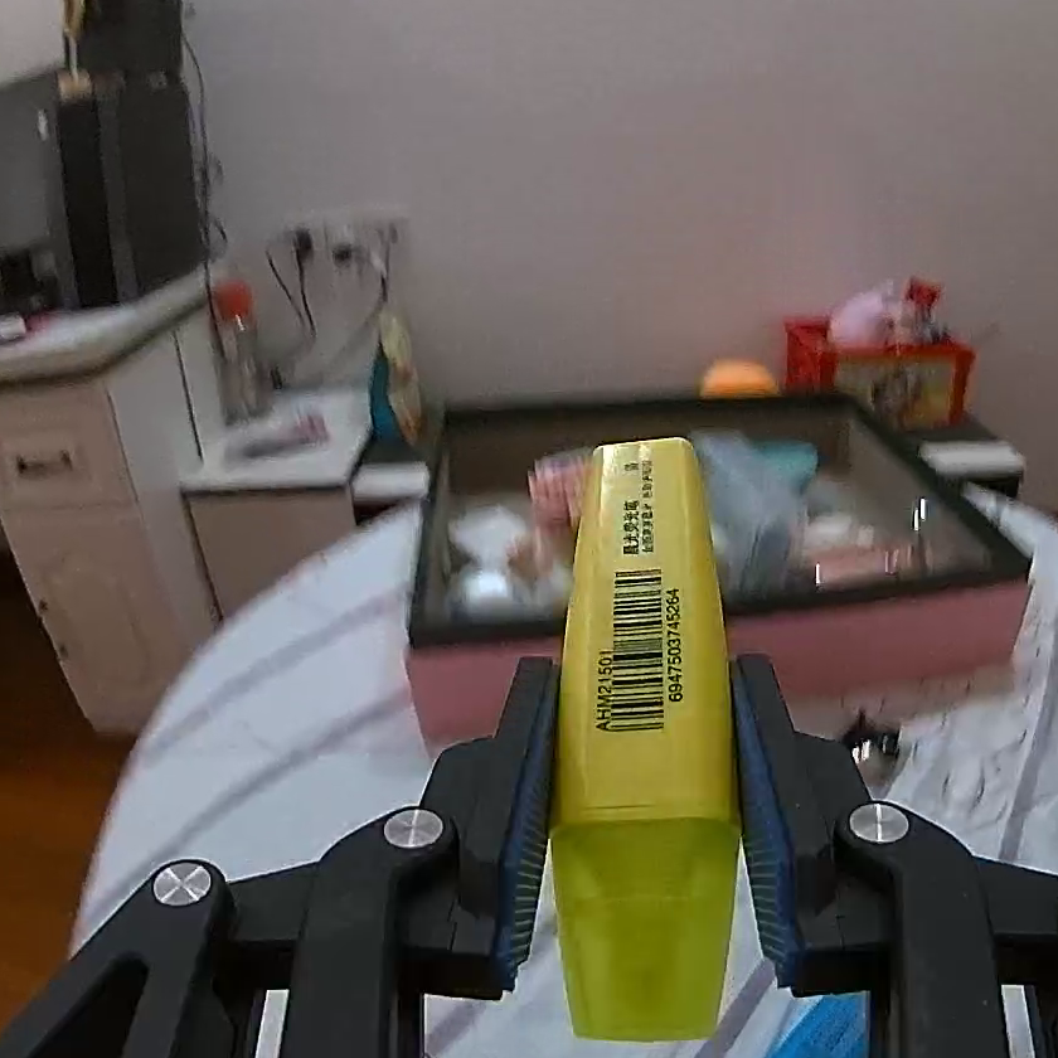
- Which way, left or right, is the correct direction to pan the camera to centre the bottle at (244, 386)?
= left
- Which way should I push the yellow highlighter at (642, 835) to get it closer to the bottle at (244, 386): left or right, from the camera's view?
= left
- For a loop over y counting down from height-1 in top-left-origin pixel coordinates, which is reached first, the bottle at (244, 386) or the yellow highlighter at (642, 835)?
= the yellow highlighter
